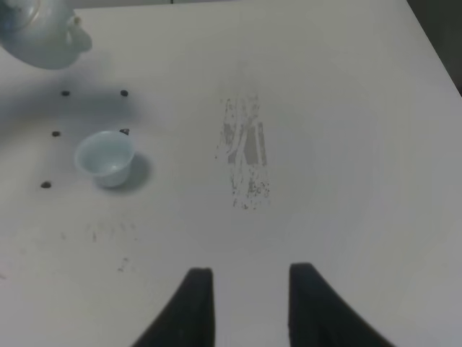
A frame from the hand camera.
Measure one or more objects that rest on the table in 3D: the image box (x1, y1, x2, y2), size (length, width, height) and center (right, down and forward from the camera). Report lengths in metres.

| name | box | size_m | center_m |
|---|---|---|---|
| small white cup | [74, 131, 134, 187] | [0.053, 0.051, 0.044] | [-0.124, -0.006, 0.441] |

